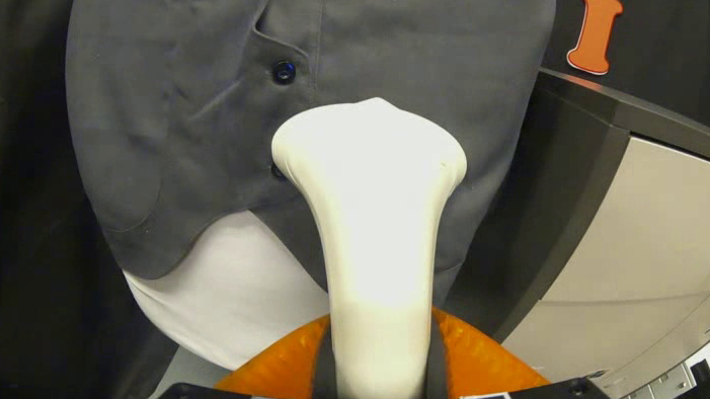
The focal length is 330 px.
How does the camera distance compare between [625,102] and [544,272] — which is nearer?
[625,102]

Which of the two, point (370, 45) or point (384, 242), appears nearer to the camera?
point (384, 242)

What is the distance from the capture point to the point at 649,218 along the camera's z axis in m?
0.17

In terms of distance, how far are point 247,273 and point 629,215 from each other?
0.985 feet

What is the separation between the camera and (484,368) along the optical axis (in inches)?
3.54

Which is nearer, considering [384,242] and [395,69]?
[384,242]

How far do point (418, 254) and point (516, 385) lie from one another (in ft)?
0.22

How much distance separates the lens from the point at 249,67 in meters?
0.20

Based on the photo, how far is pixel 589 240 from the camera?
18.9 cm

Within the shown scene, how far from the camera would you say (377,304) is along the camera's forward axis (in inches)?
4.41

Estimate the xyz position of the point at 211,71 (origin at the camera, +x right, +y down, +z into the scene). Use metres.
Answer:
(-0.103, -0.101, 0.202)

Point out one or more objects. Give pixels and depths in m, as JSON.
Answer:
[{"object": "white garment steamer", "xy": [375, 231], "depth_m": 0.121}, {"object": "white form", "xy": [232, 291], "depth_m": 0.277}]

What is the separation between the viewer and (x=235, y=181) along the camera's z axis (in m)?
0.23

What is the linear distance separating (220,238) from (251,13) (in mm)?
196

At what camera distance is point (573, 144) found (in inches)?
6.94

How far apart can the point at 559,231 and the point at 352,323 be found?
0.17 m

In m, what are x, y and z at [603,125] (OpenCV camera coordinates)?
(0.138, -0.047, 0.144)

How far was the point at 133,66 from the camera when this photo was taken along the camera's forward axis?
0.648 feet
